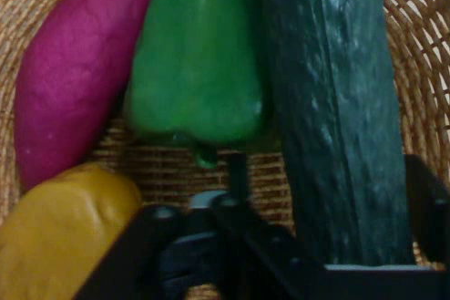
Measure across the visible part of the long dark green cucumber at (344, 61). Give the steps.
Physical size: about 3.8 cm
Opposite edges: (270, 70), (390, 56)
Size in pixels = sqrt((390 - 270)^2 + (70 - 56)^2) = 121 px
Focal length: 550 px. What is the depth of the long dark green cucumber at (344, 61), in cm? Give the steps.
Depth = focal length * physical size / size in pixels = 550 * 3.8 / 121 = 17.3 cm
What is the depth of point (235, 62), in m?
0.20
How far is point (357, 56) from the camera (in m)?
0.17
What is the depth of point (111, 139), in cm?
27.2
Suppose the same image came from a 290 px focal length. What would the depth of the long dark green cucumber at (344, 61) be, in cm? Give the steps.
Depth = focal length * physical size / size in pixels = 290 * 3.8 / 121 = 9.1 cm
